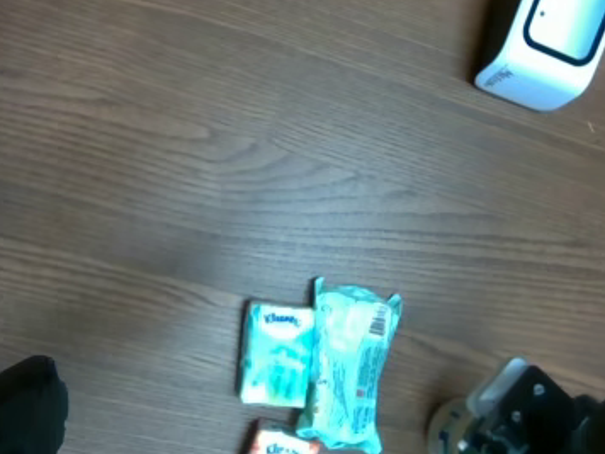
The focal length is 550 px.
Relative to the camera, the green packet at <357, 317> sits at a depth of 444 millimetres.
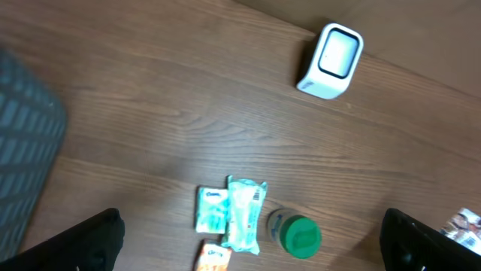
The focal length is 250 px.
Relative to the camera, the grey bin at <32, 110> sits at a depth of 274 millimetres.
